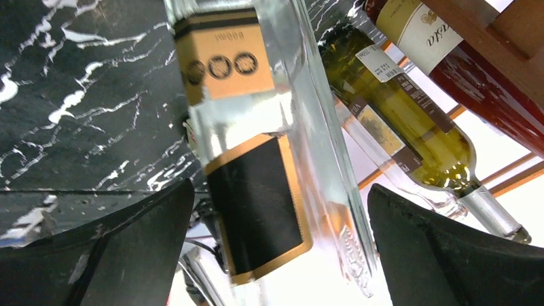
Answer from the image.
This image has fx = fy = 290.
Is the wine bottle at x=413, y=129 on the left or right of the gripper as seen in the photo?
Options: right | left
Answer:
right
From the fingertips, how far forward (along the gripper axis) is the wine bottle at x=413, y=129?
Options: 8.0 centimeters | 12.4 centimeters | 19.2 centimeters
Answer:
12.4 centimeters
